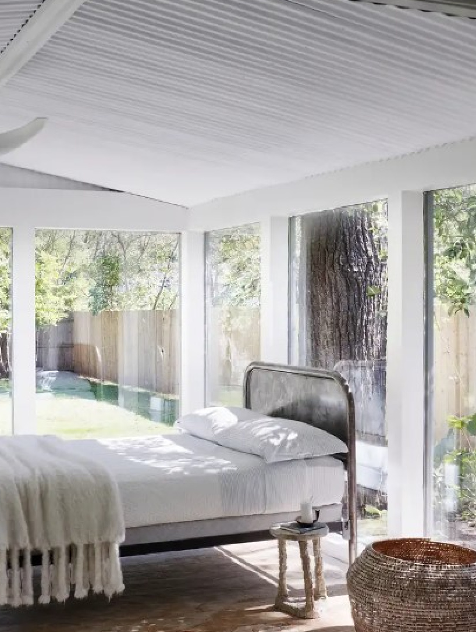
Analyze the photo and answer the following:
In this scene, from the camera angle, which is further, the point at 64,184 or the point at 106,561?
the point at 64,184

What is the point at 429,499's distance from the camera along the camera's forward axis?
5373 mm

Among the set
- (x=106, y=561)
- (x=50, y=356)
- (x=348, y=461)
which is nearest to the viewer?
(x=106, y=561)

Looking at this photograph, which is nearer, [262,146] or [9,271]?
[262,146]

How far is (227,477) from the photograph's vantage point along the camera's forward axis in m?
5.05

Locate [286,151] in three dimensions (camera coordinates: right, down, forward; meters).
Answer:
(0.29, -0.99, 5.87)

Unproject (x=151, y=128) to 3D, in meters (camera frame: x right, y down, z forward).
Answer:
(-0.53, -1.14, 5.90)

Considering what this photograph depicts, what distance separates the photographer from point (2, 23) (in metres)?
4.32

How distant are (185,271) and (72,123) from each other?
2.59 m

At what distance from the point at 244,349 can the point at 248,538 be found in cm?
268

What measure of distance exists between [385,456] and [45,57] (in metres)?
2.94

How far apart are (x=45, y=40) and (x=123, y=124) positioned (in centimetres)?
137

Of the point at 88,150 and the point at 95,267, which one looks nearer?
the point at 88,150

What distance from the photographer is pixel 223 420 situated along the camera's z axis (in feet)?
19.5

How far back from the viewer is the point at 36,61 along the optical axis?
16.2ft

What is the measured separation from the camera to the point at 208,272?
8440 millimetres

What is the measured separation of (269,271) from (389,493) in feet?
6.97

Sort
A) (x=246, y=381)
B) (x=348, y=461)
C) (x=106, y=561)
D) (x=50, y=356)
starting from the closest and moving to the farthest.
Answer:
(x=106, y=561), (x=348, y=461), (x=246, y=381), (x=50, y=356)

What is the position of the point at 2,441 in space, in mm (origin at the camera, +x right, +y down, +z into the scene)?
(-1346, 716, 5511)

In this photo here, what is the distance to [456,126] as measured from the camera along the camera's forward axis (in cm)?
479

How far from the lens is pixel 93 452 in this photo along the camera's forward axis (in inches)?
219

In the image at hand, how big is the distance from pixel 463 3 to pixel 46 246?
18.4ft

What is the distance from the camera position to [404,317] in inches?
213
